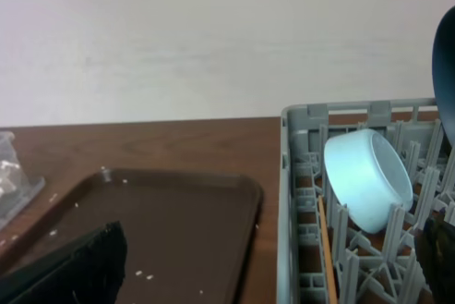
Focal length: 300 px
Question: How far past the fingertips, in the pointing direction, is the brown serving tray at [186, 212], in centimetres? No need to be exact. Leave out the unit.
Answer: 26

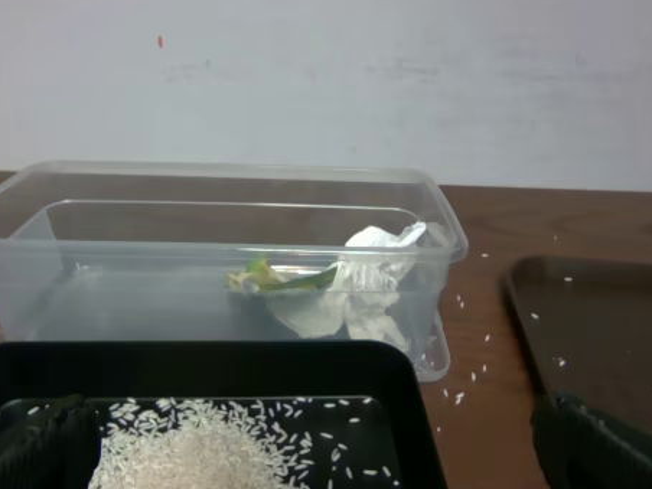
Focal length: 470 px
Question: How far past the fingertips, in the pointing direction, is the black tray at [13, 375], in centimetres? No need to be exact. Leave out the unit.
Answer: 16

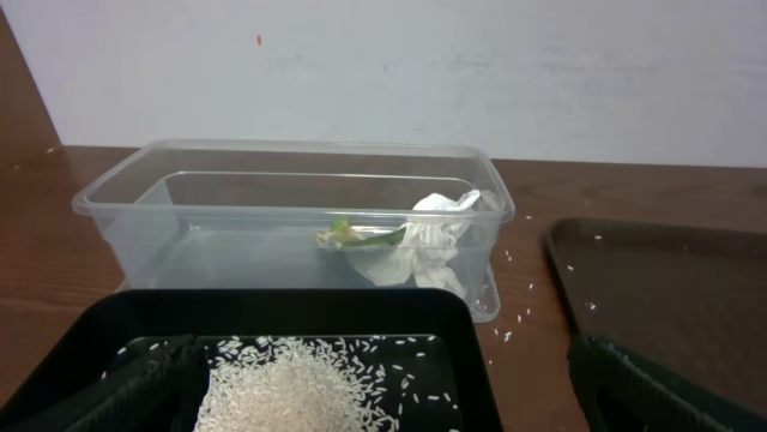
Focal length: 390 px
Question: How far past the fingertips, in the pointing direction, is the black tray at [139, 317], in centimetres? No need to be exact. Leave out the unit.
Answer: 16

